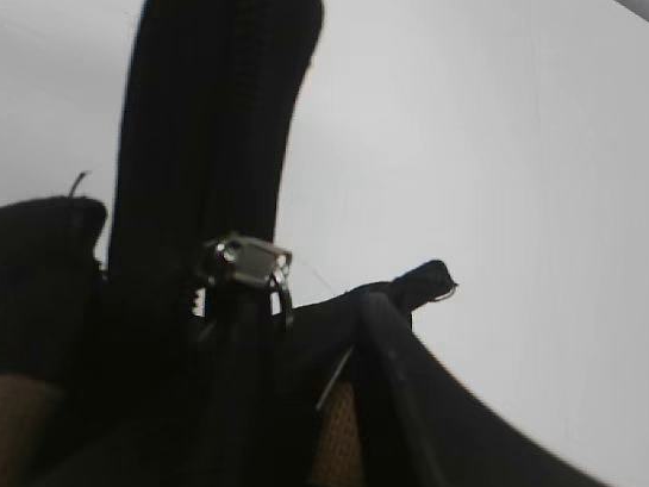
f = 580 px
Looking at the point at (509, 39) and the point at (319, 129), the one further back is the point at (509, 39).
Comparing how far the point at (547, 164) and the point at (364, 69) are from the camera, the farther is the point at (547, 164).
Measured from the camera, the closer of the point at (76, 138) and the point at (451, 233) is the point at (76, 138).
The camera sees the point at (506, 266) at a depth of 40.3 cm.
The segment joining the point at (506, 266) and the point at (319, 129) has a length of 16.1 cm.
